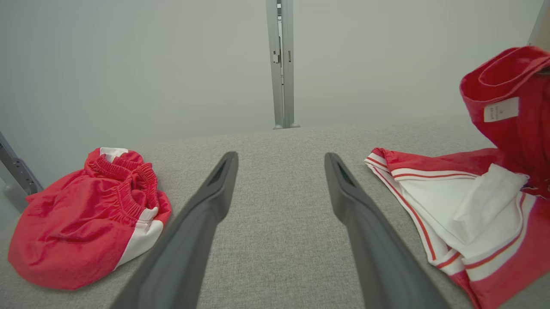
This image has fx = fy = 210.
<question>what is distance between the shorts @ (77, 223) and the jersey @ (451, 202)
(A) 0.19 metres
(B) 0.04 metres
(C) 0.41 metres
(D) 0.08 metres</question>
<answer>(C)</answer>
<question>Check whether the surface at (184, 195) lies at a greater depth than the shorts @ (77, 223).
(A) No
(B) Yes</question>
<answer>(B)</answer>
<question>How much farther into the scene does the surface at (372, 115) lie than the jersey @ (451, 202)?
(A) 0.60 metres
(B) 0.15 metres
(C) 1.18 metres
(D) 0.30 metres</question>
<answer>(A)</answer>
<question>How much distance separates the camera from the surface at (86, 25)?
(A) 0.99 metres
(B) 0.59 metres
(C) 2.87 metres
(D) 1.69 metres</question>
<answer>(B)</answer>
